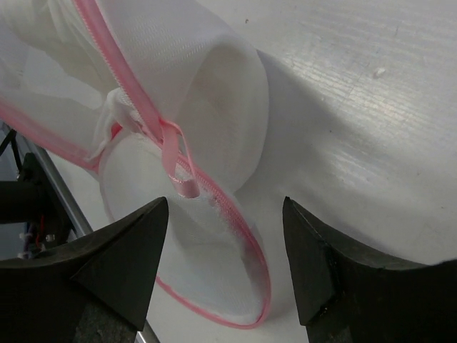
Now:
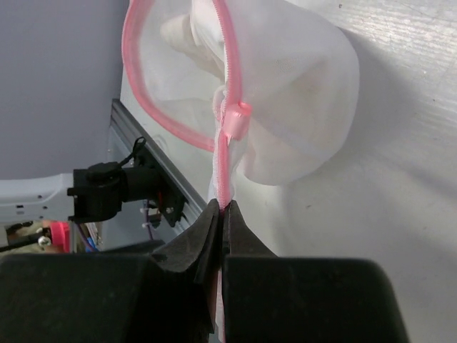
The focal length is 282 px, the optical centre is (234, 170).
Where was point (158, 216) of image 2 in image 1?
[39, 245]
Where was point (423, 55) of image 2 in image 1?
[324, 81]
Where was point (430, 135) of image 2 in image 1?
[328, 170]
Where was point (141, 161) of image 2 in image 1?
[27, 176]
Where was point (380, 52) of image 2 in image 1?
[283, 74]
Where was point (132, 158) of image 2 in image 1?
[19, 172]
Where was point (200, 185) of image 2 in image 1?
[90, 210]
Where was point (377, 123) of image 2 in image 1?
[276, 152]
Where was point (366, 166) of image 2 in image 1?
[263, 200]
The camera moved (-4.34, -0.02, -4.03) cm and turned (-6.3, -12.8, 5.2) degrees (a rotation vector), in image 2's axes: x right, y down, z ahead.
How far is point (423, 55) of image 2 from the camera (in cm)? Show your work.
Match in image 1: (324, 81)
Lens distortion: small
With the camera's turn undone = (324, 81) rotated by (6.3, 12.8, -5.2) degrees = (395, 22)
Disparity in y = 22 - 55 = -33 px
Pixels from centre = 22 - 170 = -148 px
Depth = (focal length * move down - pixels from centre * move ahead) / disparity = (282 * (-0.02) - (-148) * (-4.03)) / (-33) = (-5.64 - 596.44) / (-33) = -602.08 / (-33) = 18.2 cm
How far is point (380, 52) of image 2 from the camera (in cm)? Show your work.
Match in image 1: (283, 74)
Lens distortion: small
With the camera's turn undone = (283, 74) rotated by (6.3, 12.8, -5.2) degrees = (344, 22)
Disparity in x = 344 - 380 = -36 px
Pixels from centre = 344 - 234 = 110 px
Depth = (focal length * move right - pixels from centre * move ahead) / disparity = (282 * (-4.34) - 110 * (-4.03)) / (-36) = (-1223.88 - (-443.3)) / (-36) = -780.58 / (-36) = 21.7 cm
